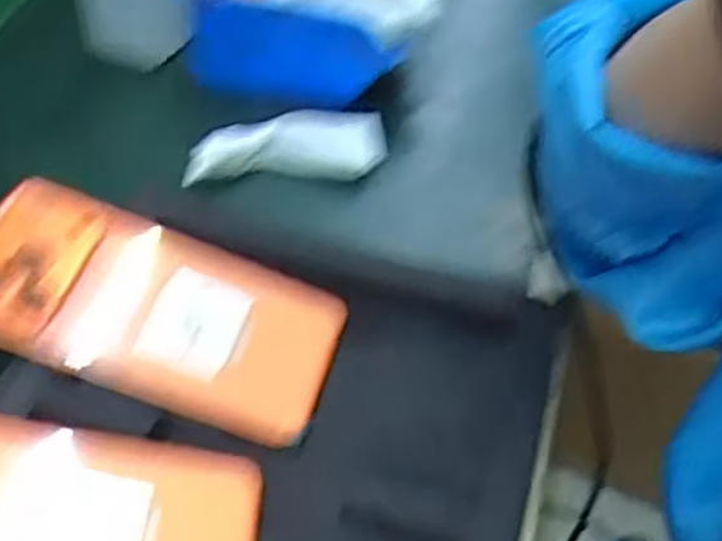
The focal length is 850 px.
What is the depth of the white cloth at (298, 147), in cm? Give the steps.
Endpoints: (190, 151), (388, 146)
True span: about 11.3 cm
Span in pixels = sqrt((388 - 190)^2 + (151 - 146)^2) = 198 px
Distance from the camera = focal length * true span / span in pixels = 850 * 11.3 / 198 = 48.5 cm
